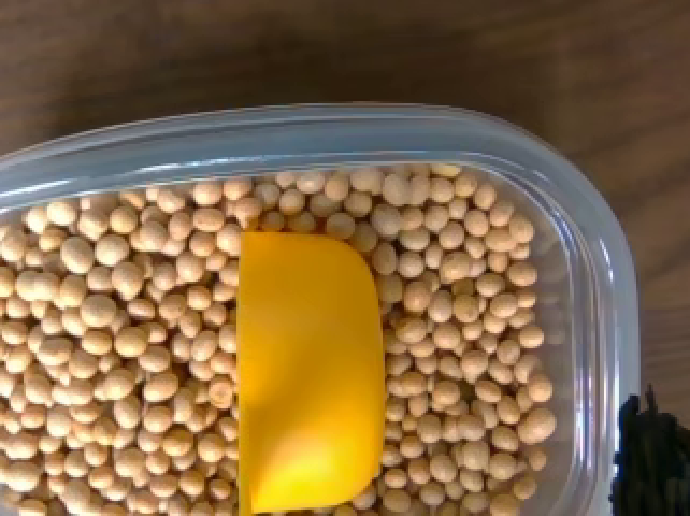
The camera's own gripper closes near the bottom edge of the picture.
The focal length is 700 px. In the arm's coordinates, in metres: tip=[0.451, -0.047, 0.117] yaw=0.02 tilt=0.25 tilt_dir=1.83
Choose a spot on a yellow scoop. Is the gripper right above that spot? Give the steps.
Yellow scoop: pixel (308, 368)
Going straight down, the gripper lands at: (258, 364)
Offset right in the image ≈ 0.011 m
Offset up in the image ≈ -0.001 m
Image right, in the arm's axes = (cos(yaw), sin(yaw)) = (cos(0.02), sin(0.02)) = (1.000, 0.020)
Image up, in the arm's axes = (-sin(yaw), cos(yaw)) = (-0.020, 1.000)
Move = offset right × image right + offset up × image up = 0.011 × (1.000, 0.020) + (-0.001) × (-0.020, 1.000) = (0.011, -0.001) m
Goal = tip + move = (0.451, -0.047) + (0.011, -0.001) = (0.462, -0.048) m
Distance to move = √(0.011² + (-0.001)²) = 0.011 m
Lined up (within 0.02 m)? 0.011 < 0.02, so yes
